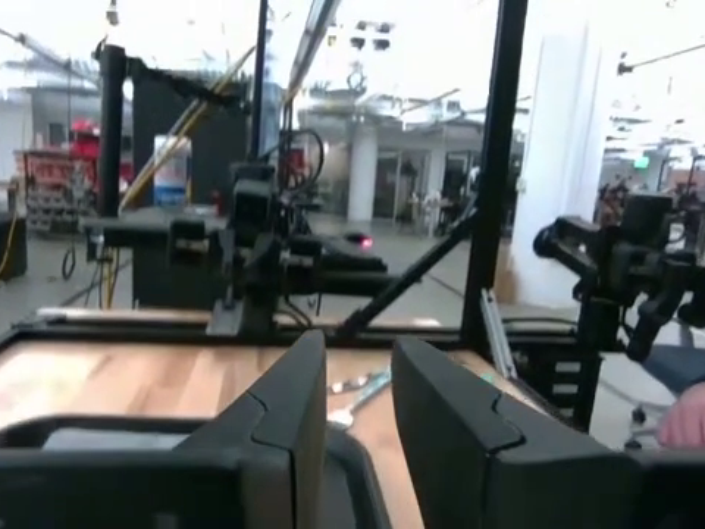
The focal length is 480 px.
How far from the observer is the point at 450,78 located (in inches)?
184.99

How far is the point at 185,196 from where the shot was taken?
130.7cm

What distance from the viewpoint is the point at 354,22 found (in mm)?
4506

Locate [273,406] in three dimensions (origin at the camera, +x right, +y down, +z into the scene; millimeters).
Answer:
(-12, 21, 70)

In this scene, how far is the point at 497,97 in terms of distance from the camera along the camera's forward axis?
0.735m

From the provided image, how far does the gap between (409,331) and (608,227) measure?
352mm

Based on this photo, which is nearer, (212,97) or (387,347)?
(387,347)

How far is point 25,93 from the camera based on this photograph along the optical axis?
4181mm

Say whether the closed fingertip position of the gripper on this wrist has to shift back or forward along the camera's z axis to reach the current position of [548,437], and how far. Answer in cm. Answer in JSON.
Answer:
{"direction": "back", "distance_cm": 4.7}

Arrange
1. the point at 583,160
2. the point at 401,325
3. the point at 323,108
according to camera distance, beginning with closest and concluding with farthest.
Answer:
the point at 401,325, the point at 583,160, the point at 323,108

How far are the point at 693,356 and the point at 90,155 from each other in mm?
4473

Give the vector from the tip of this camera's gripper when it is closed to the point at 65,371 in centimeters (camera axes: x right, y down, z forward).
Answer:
(-36.8, 11.6, 46.6)

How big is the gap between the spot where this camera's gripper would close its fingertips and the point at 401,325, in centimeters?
72.7

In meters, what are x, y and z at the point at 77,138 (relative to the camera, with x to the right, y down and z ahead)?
(-2.520, -1.151, 4.159)

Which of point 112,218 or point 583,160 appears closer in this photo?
point 112,218

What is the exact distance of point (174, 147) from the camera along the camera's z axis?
3.939 feet

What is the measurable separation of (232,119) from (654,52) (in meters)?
4.299

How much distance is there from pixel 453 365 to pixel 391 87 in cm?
491.3

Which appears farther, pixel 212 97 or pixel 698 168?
pixel 698 168

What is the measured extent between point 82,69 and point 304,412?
5.113 meters

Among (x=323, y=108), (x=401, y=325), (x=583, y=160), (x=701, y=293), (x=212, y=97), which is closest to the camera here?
(x=701, y=293)

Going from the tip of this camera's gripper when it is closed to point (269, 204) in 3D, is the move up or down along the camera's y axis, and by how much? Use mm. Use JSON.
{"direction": "up", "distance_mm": 92}

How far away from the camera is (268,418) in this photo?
6.6cm

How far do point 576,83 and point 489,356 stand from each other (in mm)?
3540

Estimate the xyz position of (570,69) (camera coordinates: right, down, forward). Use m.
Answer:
(1.621, -1.455, 3.671)

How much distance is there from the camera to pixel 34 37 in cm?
395.9

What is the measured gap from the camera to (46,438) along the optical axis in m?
0.426
